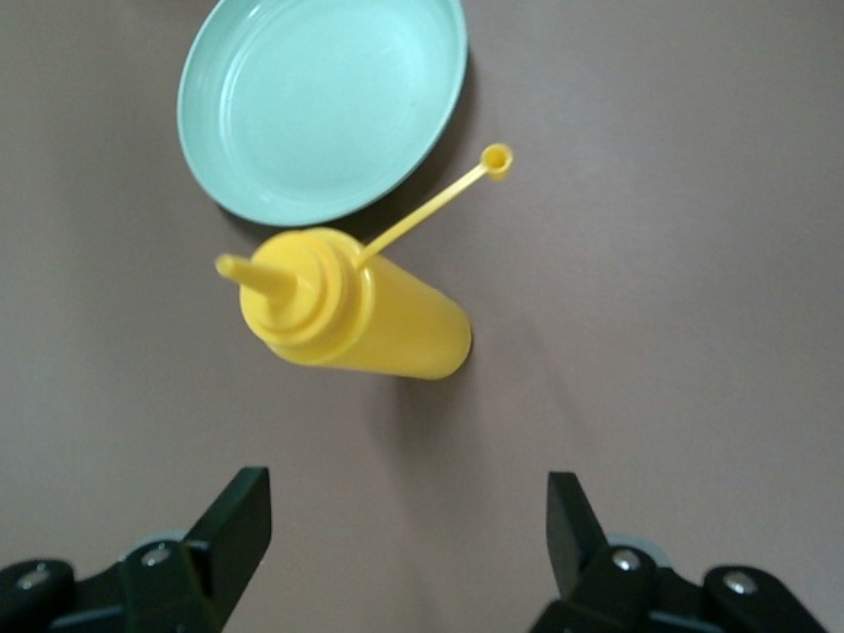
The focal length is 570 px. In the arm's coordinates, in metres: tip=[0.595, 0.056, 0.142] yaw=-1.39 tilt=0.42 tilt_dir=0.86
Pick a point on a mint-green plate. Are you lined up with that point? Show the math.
Mint-green plate: at (324, 70)
Spot straight below the gripper: (501, 451)
Error right in the image ≈ -0.110 m
Error up in the image ≈ 0.242 m
Image right, in the arm's axes = (cos(yaw), sin(yaw)) = (cos(-1.39), sin(-1.39)) = (0.180, -0.984)
Image up, in the arm's axes = (-sin(yaw), cos(yaw)) = (0.984, 0.180)
Move = error right × image right + error up × image up = -0.110 × (0.180, -0.984) + 0.242 × (0.984, 0.180) = (0.218, 0.152) m
Goal = tip + move = (0.595, 0.056) + (0.218, 0.152) = (0.813, 0.208) m
Length of the move = √(0.218² + 0.152²) = 0.266 m
Lined up (within 0.02 m)? 0.266 ≥ 0.02, so no
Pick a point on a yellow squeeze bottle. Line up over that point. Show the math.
Yellow squeeze bottle: at (327, 304)
Spot straight below the gripper: (501, 451)
Error right in the image ≈ -0.024 m
Error up in the image ≈ 0.055 m
Image right, in the arm's axes = (cos(yaw), sin(yaw)) = (cos(-1.39), sin(-1.39)) = (0.180, -0.984)
Image up, in the arm's axes = (-sin(yaw), cos(yaw)) = (0.984, 0.180)
Move = error right × image right + error up × image up = -0.024 × (0.180, -0.984) + 0.055 × (0.984, 0.180) = (0.050, 0.034) m
Goal = tip + move = (0.595, 0.056) + (0.050, 0.034) = (0.645, 0.090) m
Length of the move = √(0.050² + 0.034²) = 0.060 m
Lined up before the move (within 0.02 m)? 0.060 ≥ 0.02, so no
